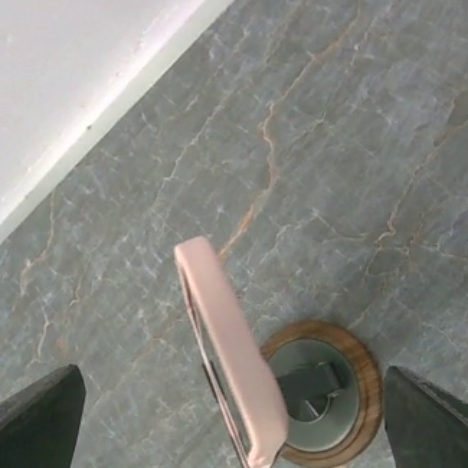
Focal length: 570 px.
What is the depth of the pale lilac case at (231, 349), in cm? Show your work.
Physical size ≈ 7.6 cm
Edge pixels: (190, 239), (273, 462)
Size in the image = √((273 - 190)² + (462 - 239)²) = 238 px
Depth = focal length · physical size / size in the image = 570 · 7.6 / 238 = 18.2 cm
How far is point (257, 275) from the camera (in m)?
0.394
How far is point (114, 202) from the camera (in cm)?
48.0
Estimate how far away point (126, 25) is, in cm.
44.1
